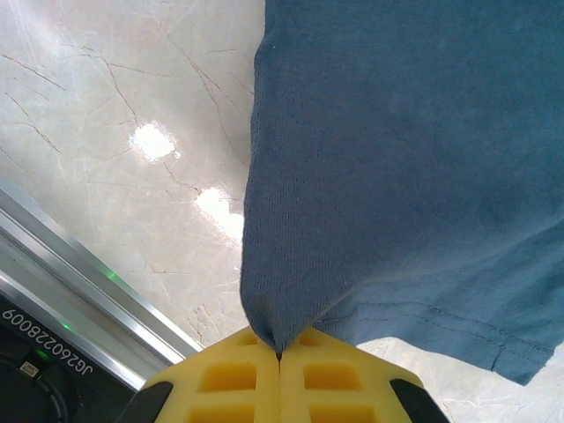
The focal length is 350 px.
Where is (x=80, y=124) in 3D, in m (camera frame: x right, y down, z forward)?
(-0.073, -0.033, 0.127)

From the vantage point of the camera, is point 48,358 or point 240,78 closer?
point 240,78

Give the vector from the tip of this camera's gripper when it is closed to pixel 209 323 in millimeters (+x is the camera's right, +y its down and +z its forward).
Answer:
(-32, 16, 66)

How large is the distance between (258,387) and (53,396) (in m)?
0.145

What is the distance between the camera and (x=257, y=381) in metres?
0.064

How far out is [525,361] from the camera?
156 millimetres

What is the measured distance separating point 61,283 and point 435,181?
0.587ft

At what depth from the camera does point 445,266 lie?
0.129m

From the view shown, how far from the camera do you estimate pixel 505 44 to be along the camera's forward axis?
0.366 ft

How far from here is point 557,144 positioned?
0.394ft

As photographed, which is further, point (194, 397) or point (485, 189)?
point (485, 189)

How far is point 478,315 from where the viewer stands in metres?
0.148

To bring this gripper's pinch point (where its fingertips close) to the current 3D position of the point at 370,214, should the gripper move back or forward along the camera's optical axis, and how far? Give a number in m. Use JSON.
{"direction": "forward", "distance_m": 0.026}

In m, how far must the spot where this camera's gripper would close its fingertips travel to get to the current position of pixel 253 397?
0.035

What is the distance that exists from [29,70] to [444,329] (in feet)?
0.633

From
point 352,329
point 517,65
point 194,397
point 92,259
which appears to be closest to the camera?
point 194,397

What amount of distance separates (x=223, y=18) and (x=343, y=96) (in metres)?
0.047

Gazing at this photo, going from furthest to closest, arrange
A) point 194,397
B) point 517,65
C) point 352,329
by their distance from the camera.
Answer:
point 352,329
point 517,65
point 194,397

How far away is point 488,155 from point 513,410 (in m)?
0.137

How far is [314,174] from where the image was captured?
114 millimetres

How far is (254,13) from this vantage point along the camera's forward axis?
11.2 centimetres

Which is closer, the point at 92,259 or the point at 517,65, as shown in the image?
the point at 517,65

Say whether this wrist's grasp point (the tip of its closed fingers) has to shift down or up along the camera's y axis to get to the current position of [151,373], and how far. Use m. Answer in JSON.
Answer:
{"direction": "down", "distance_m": 0.049}

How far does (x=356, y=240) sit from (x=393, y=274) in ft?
0.071

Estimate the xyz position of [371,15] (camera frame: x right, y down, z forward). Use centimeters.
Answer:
(3.0, -6.3, 10.9)

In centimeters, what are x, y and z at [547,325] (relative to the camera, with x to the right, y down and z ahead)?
(11.7, 4.9, 14.8)

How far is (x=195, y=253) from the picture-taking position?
146 millimetres
